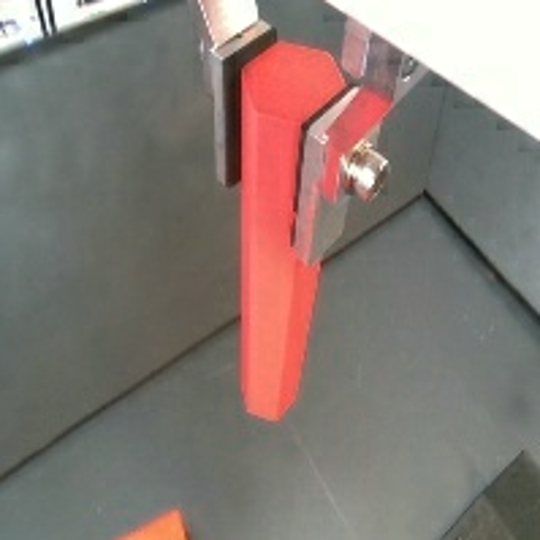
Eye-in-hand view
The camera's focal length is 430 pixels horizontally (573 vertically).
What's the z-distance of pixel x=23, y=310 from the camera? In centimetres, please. 31 cm
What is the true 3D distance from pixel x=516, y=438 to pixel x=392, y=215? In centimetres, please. 21 cm
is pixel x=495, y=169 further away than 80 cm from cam no
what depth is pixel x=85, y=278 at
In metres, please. 0.33 m
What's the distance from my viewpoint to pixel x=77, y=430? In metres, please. 0.34 m
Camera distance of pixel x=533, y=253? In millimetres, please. 428 mm
